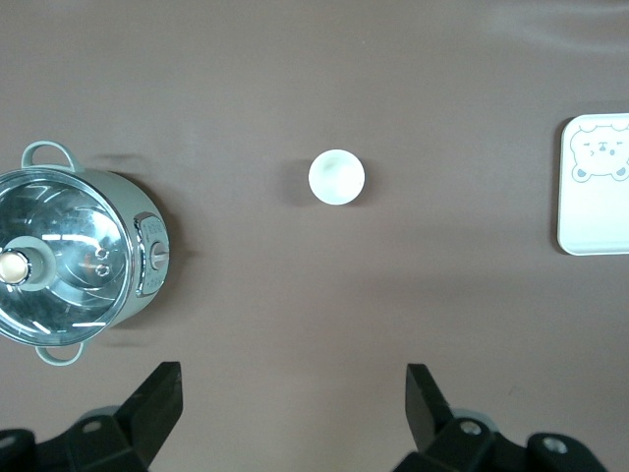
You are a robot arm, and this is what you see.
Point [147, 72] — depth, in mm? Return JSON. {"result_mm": 598}
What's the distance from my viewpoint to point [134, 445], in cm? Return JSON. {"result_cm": 11.2}
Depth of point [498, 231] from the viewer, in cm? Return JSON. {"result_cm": 61.9}
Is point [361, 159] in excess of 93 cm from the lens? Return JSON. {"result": false}
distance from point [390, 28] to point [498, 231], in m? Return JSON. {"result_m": 0.365}
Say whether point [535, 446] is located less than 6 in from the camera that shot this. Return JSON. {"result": true}
